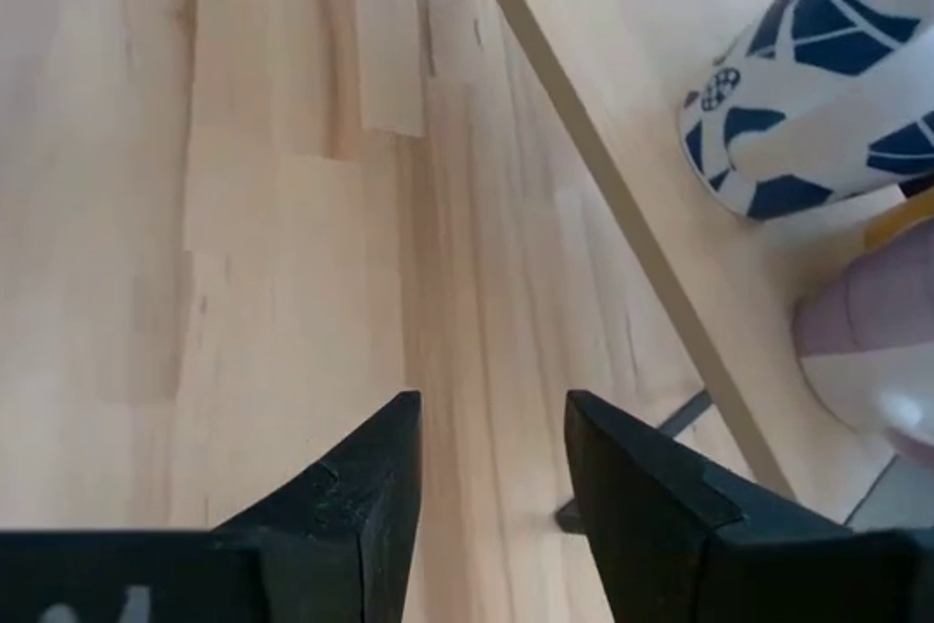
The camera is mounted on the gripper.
Shifting the gripper to the camera's right: is that moving closer to the mug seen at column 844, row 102?
=> yes
Suppose the image is cut down the middle and the two halves trade places. Would the mug then sit in the left-hand half?
=> yes
